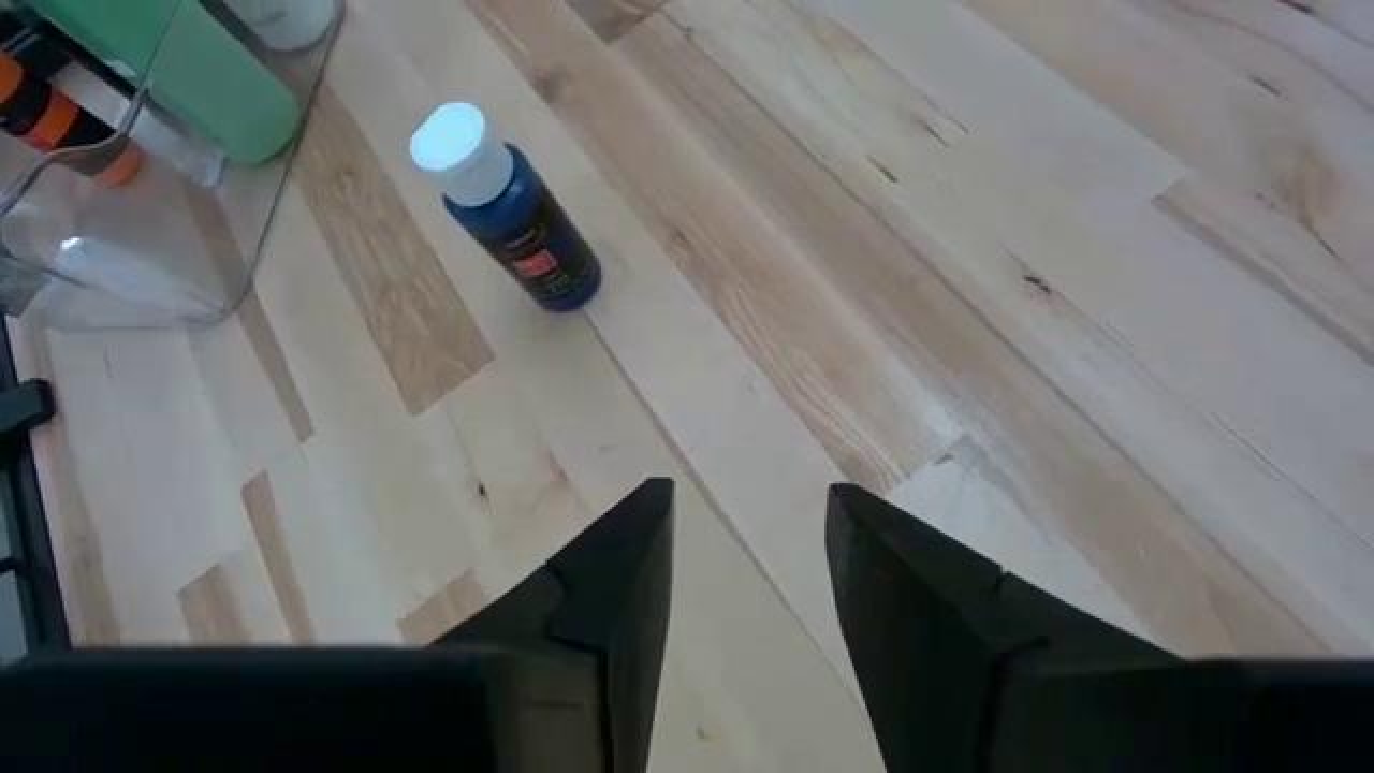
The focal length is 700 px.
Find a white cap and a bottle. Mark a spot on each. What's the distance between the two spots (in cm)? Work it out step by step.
White cap: at (460, 153), depth ~ 21.9 cm
Bottle: at (503, 207), depth ~ 24.0 cm
Gap in the image plane ~ 1.4 cm
Depth gap = 24.0 - 21.9 = 2.1 cm
Total distance = sqrt(gap in the image plane**2 + depth gap**2) = sqrt(1.4**2 + 2.1**2) = 2.5 cm
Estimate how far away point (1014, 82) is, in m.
0.29
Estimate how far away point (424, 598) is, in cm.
27.9
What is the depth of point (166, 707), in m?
0.04
